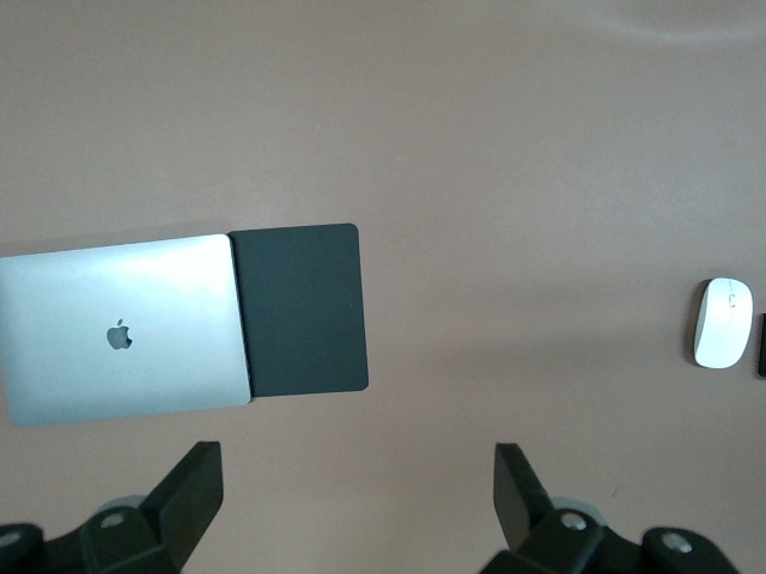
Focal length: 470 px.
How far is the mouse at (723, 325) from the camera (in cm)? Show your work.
Real size ≈ 11.2 cm
Edges: (716, 368), (731, 278)
Apparent size = √((731 - 716)² + (368 - 278)²) = 91 px
Distance = focal length · real size / apparent size = 470 · 11.2 / 91 = 57.8 cm
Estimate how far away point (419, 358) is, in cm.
58.2
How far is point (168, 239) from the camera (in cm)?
55.5
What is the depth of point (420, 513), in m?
0.60
